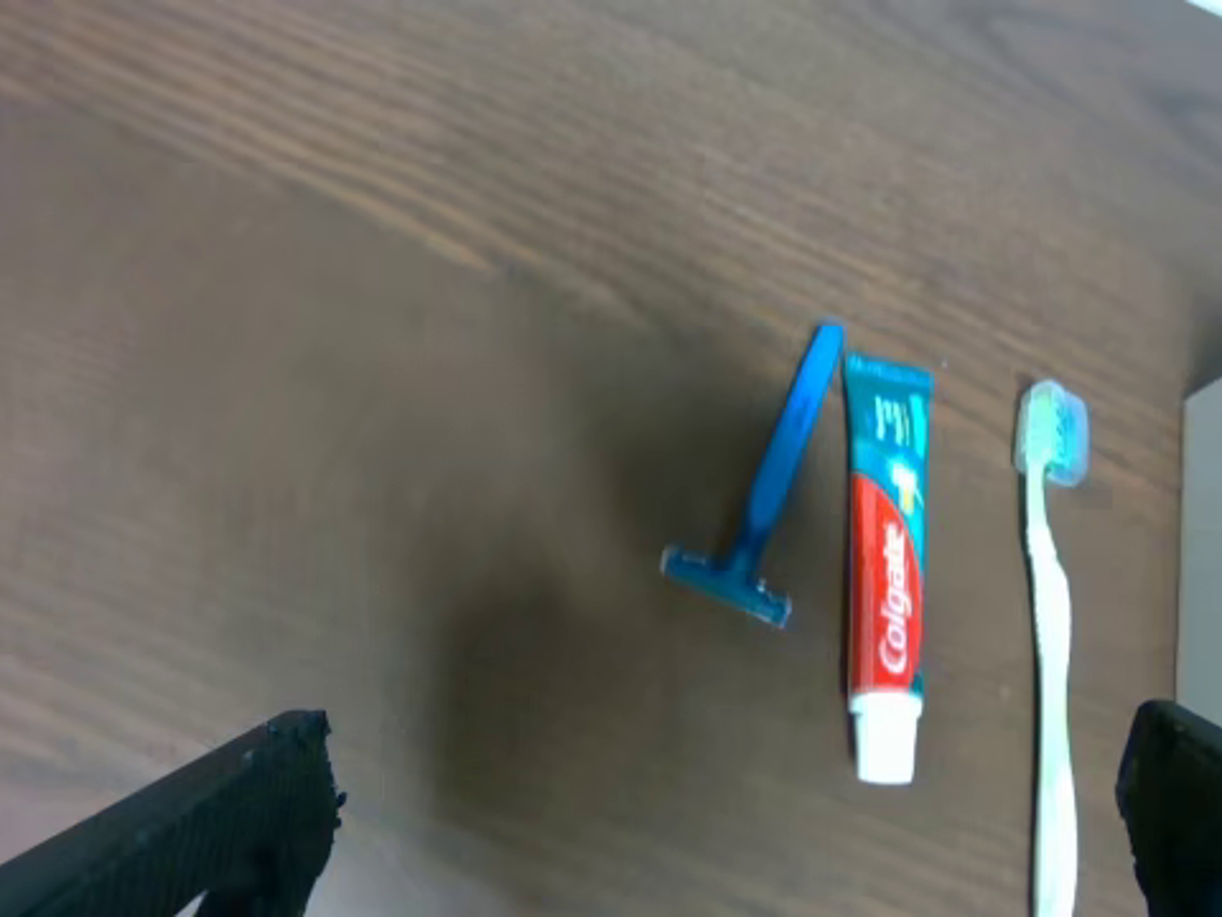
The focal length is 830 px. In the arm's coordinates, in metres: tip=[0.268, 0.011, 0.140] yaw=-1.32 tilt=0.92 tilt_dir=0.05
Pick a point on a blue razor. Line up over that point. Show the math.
Blue razor: pixel (724, 576)
Where the gripper would land: (564, 805)
Gap right in the image ≈ 0.044 m
Gap up in the image ≈ 0.068 m
Image right, in the arm's axes = (cos(yaw), sin(yaw)) = (cos(-1.32), sin(-1.32)) = (0.248, -0.969)
Image up, in the arm's axes = (-sin(yaw), cos(yaw)) = (0.969, 0.248)
Move = gap right * image right + gap up * image up = 0.044 * (0.248, -0.969) + 0.068 * (0.969, 0.248) = (0.077, -0.026) m
New position = tip + move = (0.268, 0.011) + (0.077, -0.026) = (0.345, -0.015) m
Length of the move = sqrt(0.077^2 + (-0.026)^2) = 0.081 m
Lined up before moving (within 0.02 m)? 0.081 >= 0.02, so no
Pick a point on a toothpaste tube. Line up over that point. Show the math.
Toothpaste tube: pixel (889, 390)
Where the gripper would land: (564, 805)
Gap right in the image ≈ 0.104 m
Gap up in the image ≈ 0.142 m
Image right, in the arm's axes = (cos(yaw), sin(yaw)) = (cos(-1.32), sin(-1.32)) = (0.248, -0.969)
Image up, in the arm's axes = (-sin(yaw), cos(yaw)) = (0.969, 0.248)
Move = gap right * image right + gap up * image up = 0.104 * (0.248, -0.969) + 0.142 * (0.969, 0.248) = (0.163, -0.066) m
New position = tip + move = (0.268, 0.011) + (0.163, -0.066) = (0.431, -0.055) m
Length of the move = sqrt(0.163^2 + (-0.066)^2) = 0.176 m
Lined up before moving (within 0.02 m)? 0.176 >= 0.02, so no
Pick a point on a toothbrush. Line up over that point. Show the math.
Toothbrush: pixel (1052, 424)
Where the gripper would land: (564, 805)
Gap right in the image ≈ 0.165 m
Gap up in the image ≈ 0.133 m
Image right, in the arm's axes = (cos(yaw), sin(yaw)) = (cos(-1.32), sin(-1.32)) = (0.248, -0.969)
Image up, in the arm's axes = (-sin(yaw), cos(yaw)) = (0.969, 0.248)
Move = gap right * image right + gap up * image up = 0.165 * (0.248, -0.969) + 0.133 * (0.969, 0.248) = (0.170, -0.127) m
New position = tip + move = (0.268, 0.011) + (0.170, -0.127) = (0.438, -0.116) m
Length of the move = sqrt(0.170^2 + (-0.127)^2) = 0.212 m
Lined up before moving (within 0.02 m)? 0.212 >= 0.02, so no
